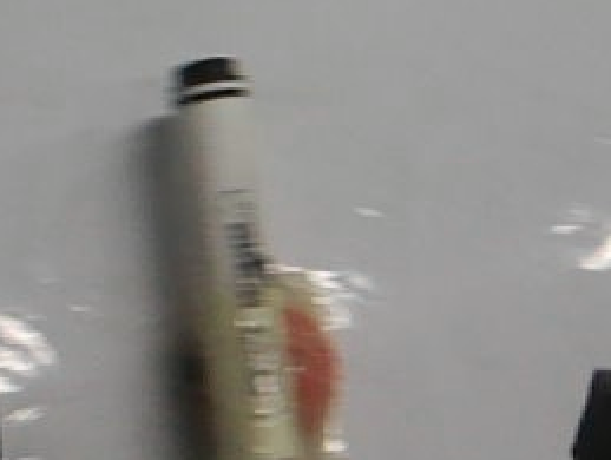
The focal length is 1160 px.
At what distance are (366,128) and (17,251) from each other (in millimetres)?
79

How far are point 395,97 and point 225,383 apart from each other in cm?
7.4

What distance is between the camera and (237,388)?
227 mm

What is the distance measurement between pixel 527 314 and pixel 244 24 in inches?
3.61

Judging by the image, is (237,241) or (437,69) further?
(437,69)

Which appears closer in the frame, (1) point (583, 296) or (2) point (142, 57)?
(2) point (142, 57)

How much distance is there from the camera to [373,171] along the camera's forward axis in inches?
10.02

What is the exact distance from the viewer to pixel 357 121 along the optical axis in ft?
0.832

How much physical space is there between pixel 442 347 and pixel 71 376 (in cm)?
8.1

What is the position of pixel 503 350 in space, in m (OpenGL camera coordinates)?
(0.044, -0.027, -0.264)

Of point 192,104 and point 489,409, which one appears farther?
point 489,409

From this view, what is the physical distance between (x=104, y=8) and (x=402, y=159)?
7.3 centimetres

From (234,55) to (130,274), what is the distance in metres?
0.051

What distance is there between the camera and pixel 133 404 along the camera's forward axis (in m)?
0.235

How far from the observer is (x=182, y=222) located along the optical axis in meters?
0.239

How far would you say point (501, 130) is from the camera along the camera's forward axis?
0.265m

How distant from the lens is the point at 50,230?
230 mm

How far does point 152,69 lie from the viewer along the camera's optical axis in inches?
9.36

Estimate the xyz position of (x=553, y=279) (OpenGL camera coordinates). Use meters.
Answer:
(0.057, -0.011, -0.269)

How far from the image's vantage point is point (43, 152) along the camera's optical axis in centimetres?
23.0

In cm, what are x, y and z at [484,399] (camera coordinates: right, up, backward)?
(4.0, -3.7, -26.3)
